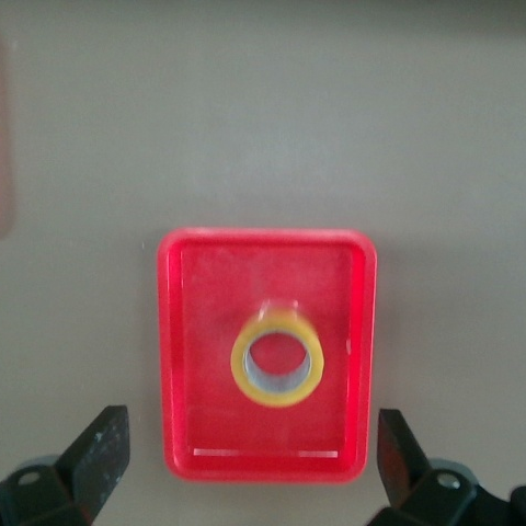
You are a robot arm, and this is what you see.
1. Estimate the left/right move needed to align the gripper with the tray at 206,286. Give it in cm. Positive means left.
8.7
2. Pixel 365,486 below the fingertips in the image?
yes
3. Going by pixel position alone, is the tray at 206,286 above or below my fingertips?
above
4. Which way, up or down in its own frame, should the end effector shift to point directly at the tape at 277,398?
down
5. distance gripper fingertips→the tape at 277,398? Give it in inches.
14.4
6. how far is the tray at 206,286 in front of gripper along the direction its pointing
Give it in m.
0.383
